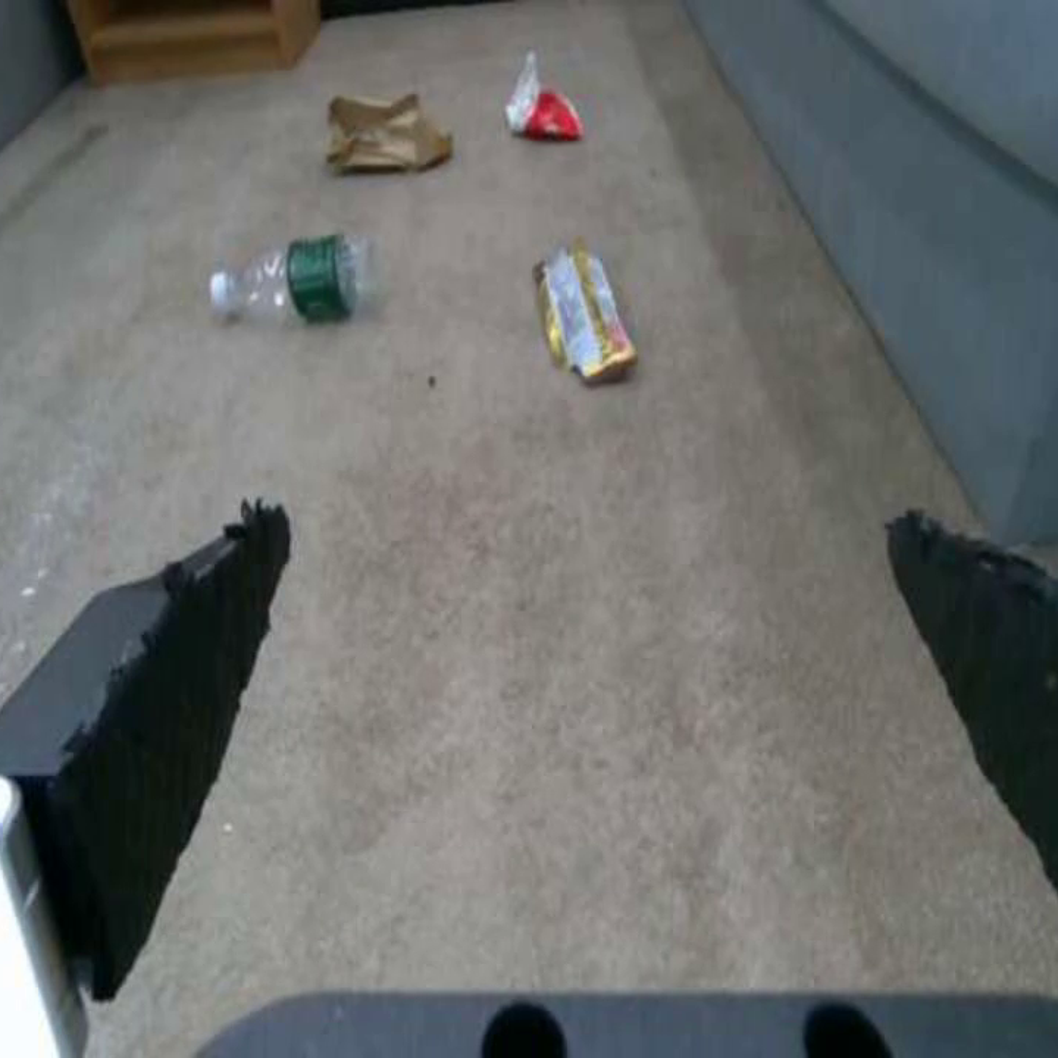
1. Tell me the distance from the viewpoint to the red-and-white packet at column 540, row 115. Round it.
Approx. 106 cm
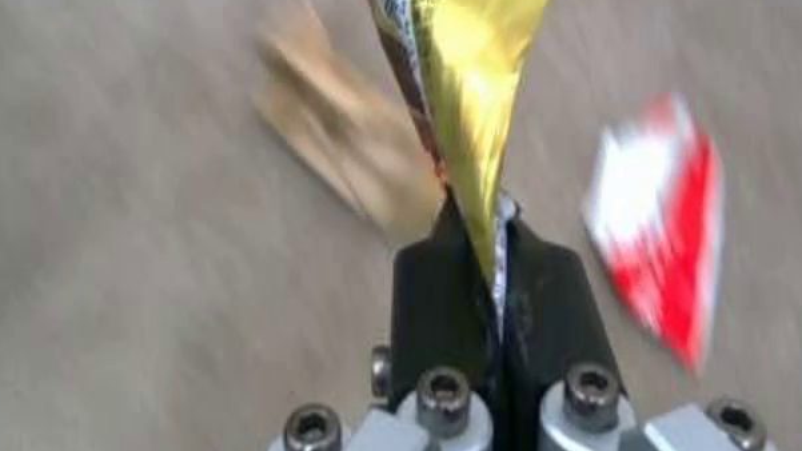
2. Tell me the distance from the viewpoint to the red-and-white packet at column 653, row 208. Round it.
Approx. 51 cm
